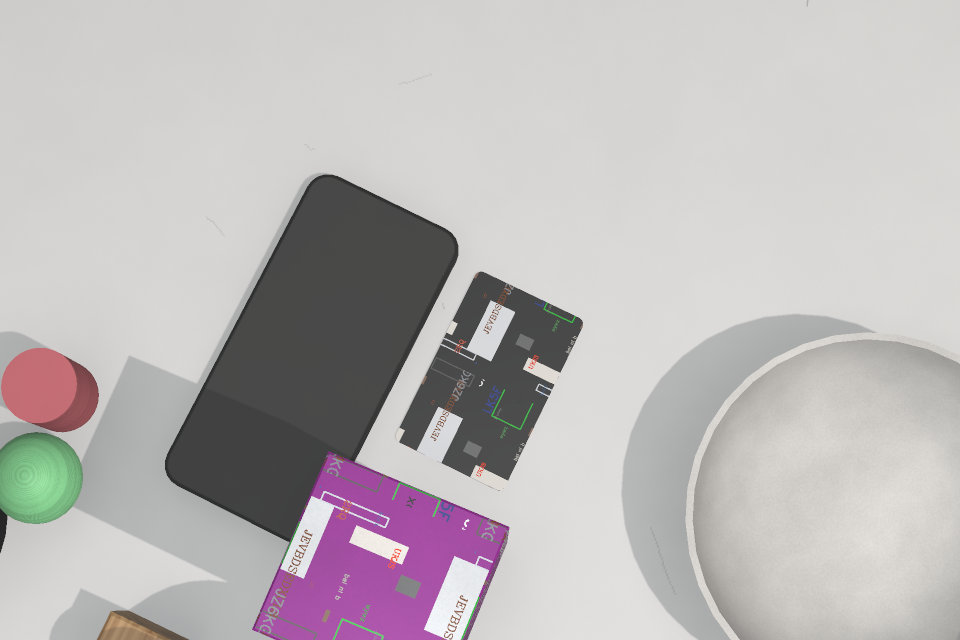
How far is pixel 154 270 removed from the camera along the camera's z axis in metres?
0.81

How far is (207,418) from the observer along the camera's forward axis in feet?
2.59

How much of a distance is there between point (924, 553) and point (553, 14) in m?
0.30

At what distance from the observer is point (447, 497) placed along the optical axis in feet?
2.60

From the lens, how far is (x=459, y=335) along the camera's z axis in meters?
0.80

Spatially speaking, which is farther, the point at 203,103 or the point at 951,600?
the point at 203,103

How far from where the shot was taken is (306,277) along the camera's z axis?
0.80m

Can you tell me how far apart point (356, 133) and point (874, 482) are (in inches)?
11.08

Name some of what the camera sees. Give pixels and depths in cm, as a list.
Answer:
- ball (38, 478): 75.6 cm
- phone (311, 353): 79.4 cm

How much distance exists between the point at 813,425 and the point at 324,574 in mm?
277

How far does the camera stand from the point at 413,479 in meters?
0.79

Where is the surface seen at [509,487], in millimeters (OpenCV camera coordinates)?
(13, 75, 793)

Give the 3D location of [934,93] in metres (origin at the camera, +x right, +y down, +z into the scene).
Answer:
(0.209, -0.104, 0.818)

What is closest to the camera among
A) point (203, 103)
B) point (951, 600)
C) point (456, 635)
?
point (456, 635)

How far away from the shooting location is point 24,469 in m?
0.76

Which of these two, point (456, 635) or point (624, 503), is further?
point (624, 503)

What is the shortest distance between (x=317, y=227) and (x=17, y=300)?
0.461 ft

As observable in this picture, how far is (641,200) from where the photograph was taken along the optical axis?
0.81 metres
